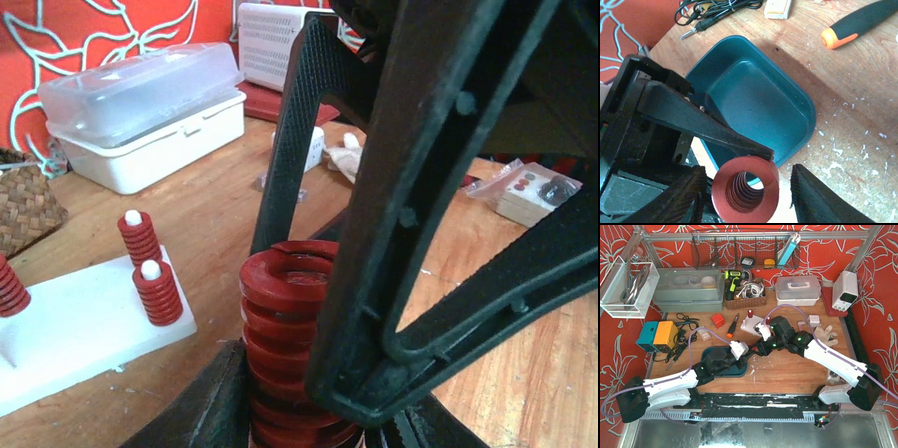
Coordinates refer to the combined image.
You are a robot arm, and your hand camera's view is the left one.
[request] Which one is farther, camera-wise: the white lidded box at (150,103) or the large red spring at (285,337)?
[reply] white lidded box
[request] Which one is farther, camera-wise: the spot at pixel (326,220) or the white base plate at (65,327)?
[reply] spot at pixel (326,220)
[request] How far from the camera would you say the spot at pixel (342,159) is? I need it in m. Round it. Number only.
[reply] 0.53
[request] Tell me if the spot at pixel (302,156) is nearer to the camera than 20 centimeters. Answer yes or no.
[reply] yes
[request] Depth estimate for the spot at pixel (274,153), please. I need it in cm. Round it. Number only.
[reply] 10
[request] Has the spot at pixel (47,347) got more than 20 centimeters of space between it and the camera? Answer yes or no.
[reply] yes
